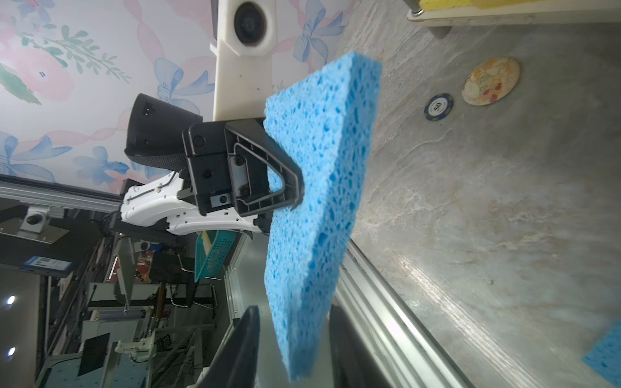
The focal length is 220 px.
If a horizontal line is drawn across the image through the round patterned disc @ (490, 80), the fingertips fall below it.
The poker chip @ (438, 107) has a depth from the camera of 33.3 cm.
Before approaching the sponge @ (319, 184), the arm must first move 1.1 cm to the right and 5.2 cm up.
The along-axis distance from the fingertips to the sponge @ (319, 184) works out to 1.6 cm.
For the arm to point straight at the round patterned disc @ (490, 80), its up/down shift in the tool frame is 8.5 cm up.
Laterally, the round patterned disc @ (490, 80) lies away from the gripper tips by 25.7 cm to the right.
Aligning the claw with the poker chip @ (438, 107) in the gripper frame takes 22.7 cm to the right and 5.0 cm up.
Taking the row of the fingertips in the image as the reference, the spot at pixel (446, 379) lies below it.
